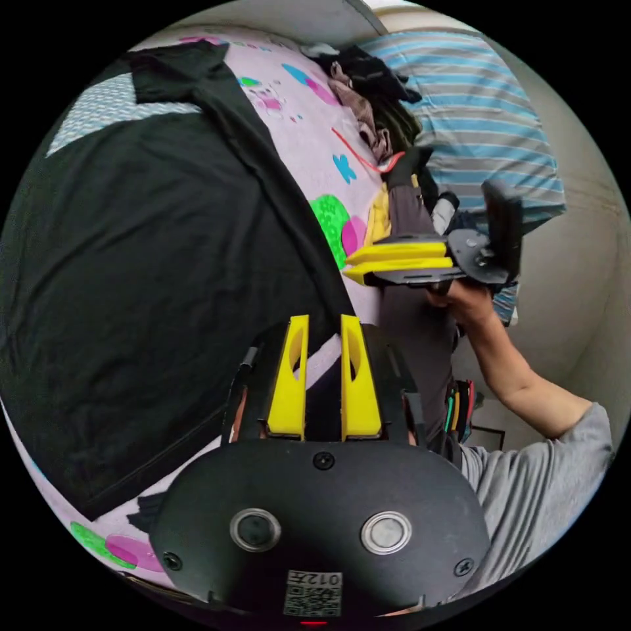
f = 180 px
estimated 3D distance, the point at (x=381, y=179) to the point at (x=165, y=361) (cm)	73
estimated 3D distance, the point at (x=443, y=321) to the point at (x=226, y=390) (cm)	35
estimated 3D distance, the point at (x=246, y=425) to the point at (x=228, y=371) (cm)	13
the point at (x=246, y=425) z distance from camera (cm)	6
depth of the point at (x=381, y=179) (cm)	50
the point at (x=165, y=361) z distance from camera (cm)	13
